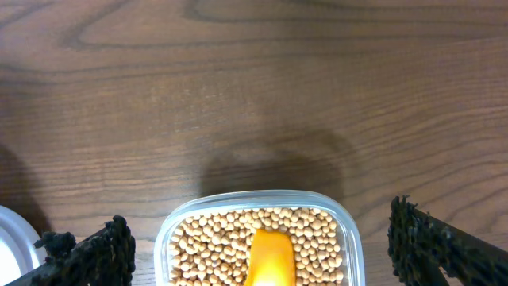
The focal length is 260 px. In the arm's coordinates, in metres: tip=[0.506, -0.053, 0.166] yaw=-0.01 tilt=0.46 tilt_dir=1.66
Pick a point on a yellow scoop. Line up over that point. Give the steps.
Yellow scoop: pixel (272, 261)
Going straight down, the gripper lands at: (258, 190)
Offset right in the picture ≈ 0.011 m
Offset up in the picture ≈ -0.051 m
Picture right, in the arm's axes = (cos(yaw), sin(yaw)) = (cos(-0.01), sin(-0.01)) = (1.000, -0.010)
Picture up, in the arm's axes = (-sin(yaw), cos(yaw)) = (0.010, 1.000)
Move = offset right × picture right + offset up × picture up = 0.011 × (1.000, -0.010) + (-0.051) × (0.010, 1.000) = (0.010, -0.051) m
New position = tip + move = (0.506, -0.053) + (0.010, -0.051) = (0.516, -0.104) m
Distance to move = √(0.010² + (-0.051)²) = 0.052 m
Lined up before the move (within 0.02 m)? 0.052 ≥ 0.02, so no
